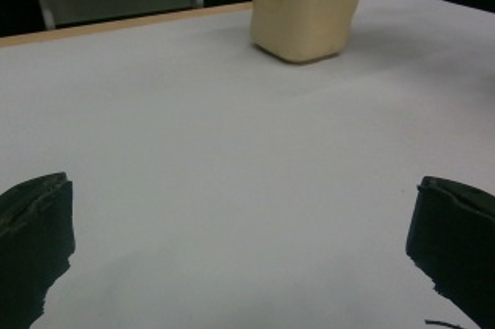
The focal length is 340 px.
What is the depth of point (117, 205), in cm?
19.2
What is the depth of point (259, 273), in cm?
16.1
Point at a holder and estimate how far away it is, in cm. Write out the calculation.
Position in the image: (303, 21)
Edge pixels: (251, 25), (350, 25)
Size in pixels = 350 − 251 = 99 px
Real size ≈ 9.8 cm
Depth = focal length × real size ÷ size in pixels = 340 × 9.8 ÷ 99 = 33.7 cm
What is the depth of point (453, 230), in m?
0.07
